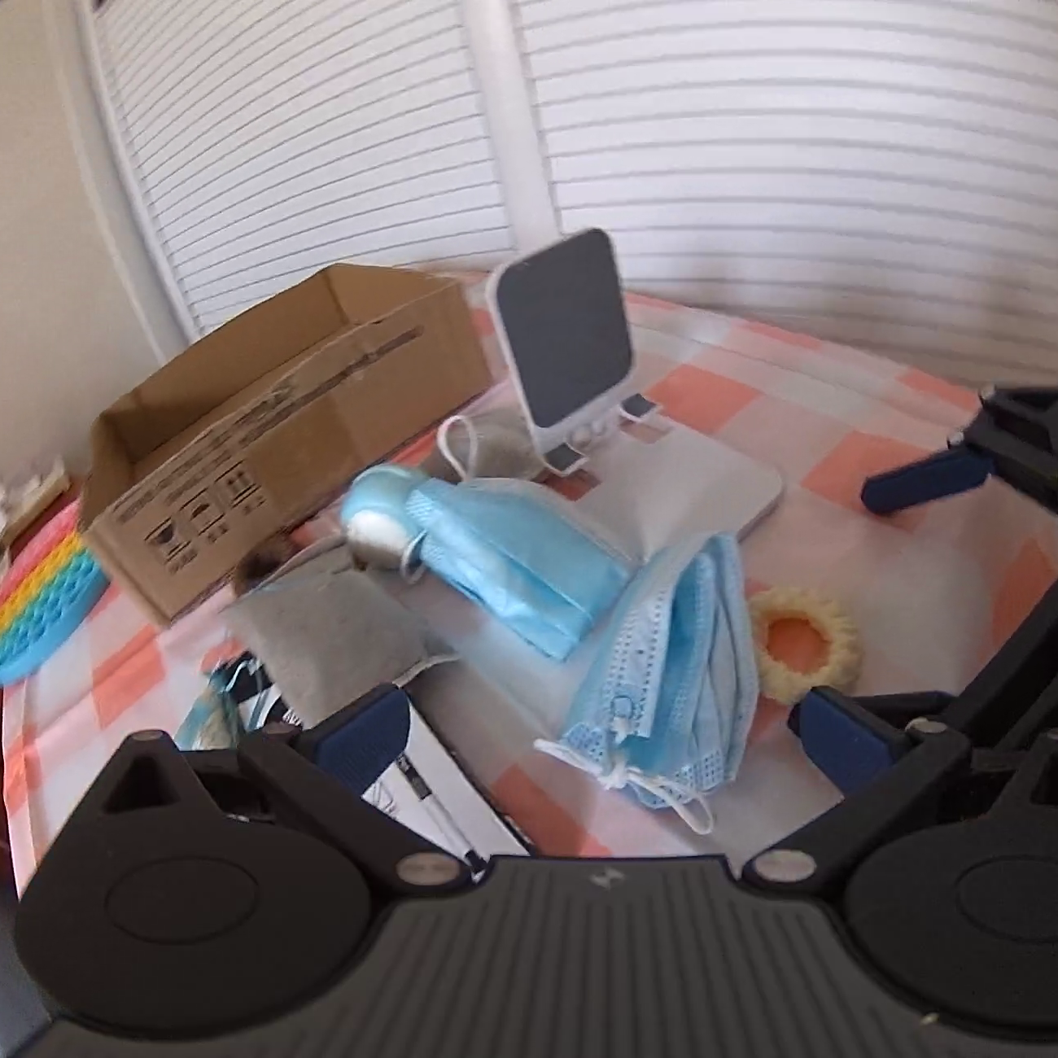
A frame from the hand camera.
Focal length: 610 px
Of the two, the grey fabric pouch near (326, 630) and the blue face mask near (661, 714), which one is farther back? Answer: The grey fabric pouch
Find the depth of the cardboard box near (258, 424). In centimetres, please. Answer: Around 26.8 centimetres
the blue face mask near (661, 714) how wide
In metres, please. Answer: Around 0.049 metres
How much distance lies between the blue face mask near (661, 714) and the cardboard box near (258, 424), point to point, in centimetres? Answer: Around 24.3 centimetres
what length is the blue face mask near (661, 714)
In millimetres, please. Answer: Around 75 millimetres
